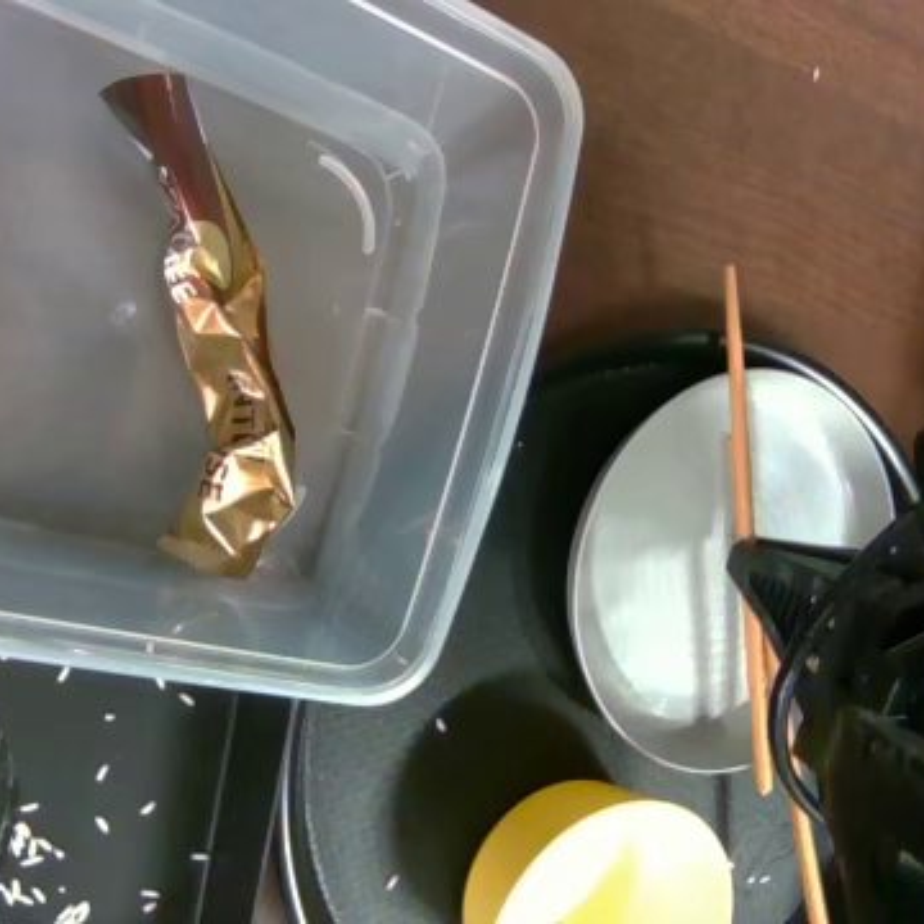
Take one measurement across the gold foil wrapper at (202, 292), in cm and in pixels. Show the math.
True size ≈ 15.7 cm
Edges: (175, 74), (238, 575)
Size in pixels = √((238 − 175)² + (575 − 74)²) = 505 px
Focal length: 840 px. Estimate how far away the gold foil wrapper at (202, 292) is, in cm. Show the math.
Distance = focal length × true size ÷ size in pixels = 840 × 15.7 ÷ 505 = 26.1 cm
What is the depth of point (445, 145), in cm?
29.9
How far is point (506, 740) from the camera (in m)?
0.362
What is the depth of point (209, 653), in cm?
21.0
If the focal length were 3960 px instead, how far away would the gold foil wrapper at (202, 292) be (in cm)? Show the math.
Distance = focal length × true size ÷ size in pixels = 3960 × 15.7 ÷ 505 = 123.1 cm
